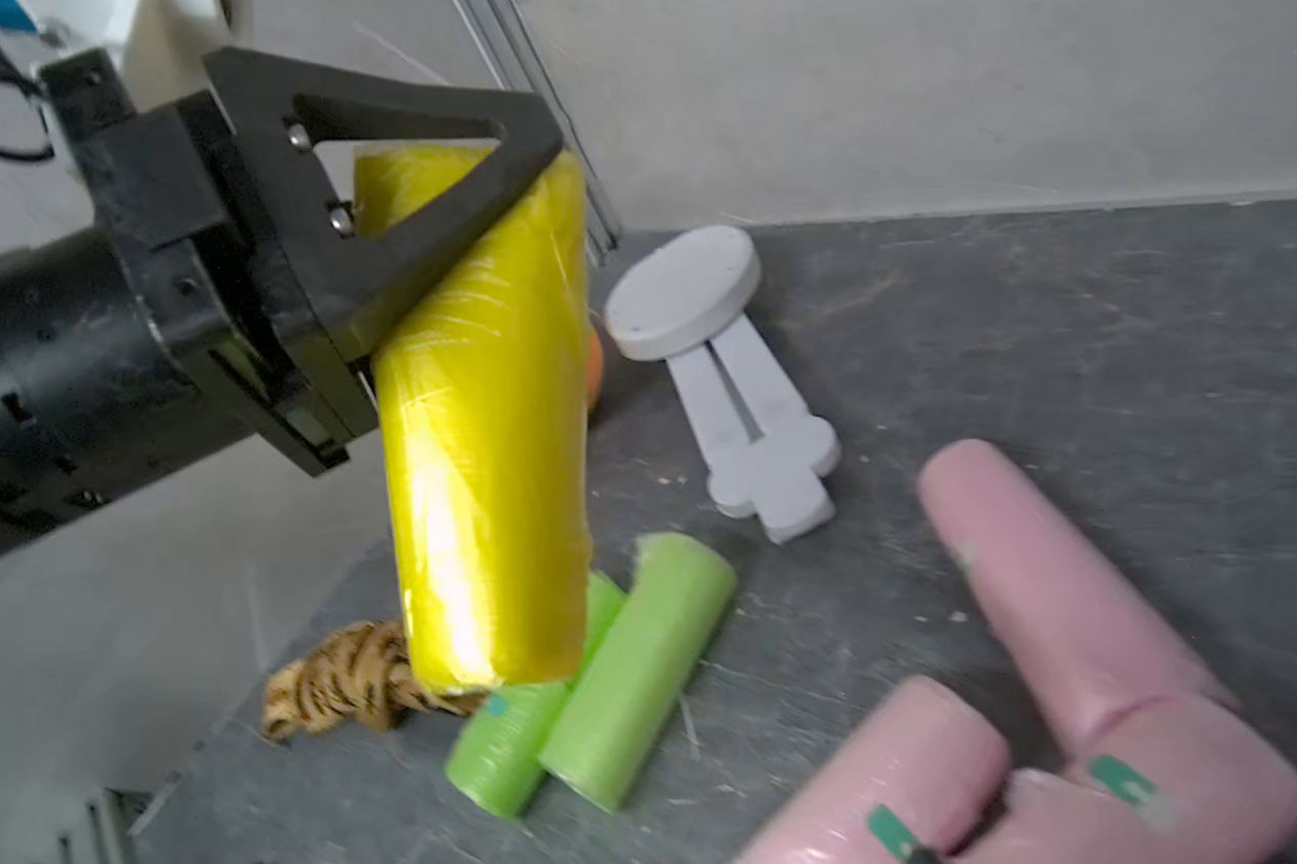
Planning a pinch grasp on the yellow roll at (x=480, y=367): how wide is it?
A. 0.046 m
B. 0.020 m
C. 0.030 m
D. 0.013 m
A
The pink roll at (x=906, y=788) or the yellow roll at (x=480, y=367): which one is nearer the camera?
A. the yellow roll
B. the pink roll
A
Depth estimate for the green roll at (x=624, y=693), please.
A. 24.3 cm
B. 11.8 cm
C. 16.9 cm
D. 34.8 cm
D
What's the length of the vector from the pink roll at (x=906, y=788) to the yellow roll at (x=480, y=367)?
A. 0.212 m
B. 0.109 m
A
